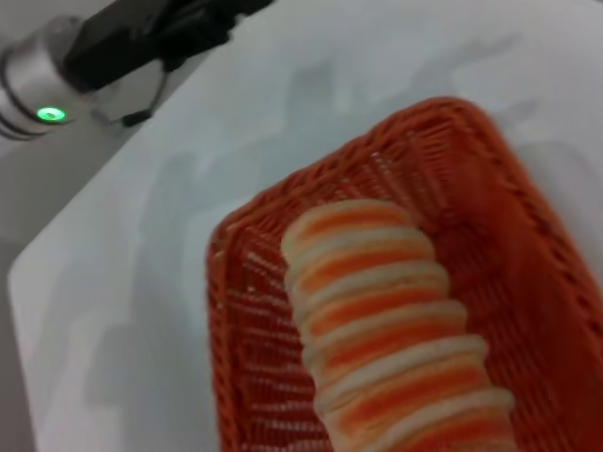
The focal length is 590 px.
**Depth reading at the surface at column 34, row 355 in centimeters? Answer in a sentence.**
It's roughly 62.0 cm from the lens.

**How far apart are the surface at column 593, row 246 and the surface at column 594, row 207 in real space, point to point in centimeters? Answer in a sentence.**
They're about 2.3 cm apart.

**Please report the distance between the lens and the surface at column 548, row 108. Use centimeters. Answer in a sentence.**
That's 37.8 cm.

**Quick sanity check: the surface at column 593, row 246 more than 40 cm out from the camera?**
no

**Is the surface at column 454, row 222 at a shallower depth than the surface at column 594, row 207?**
no

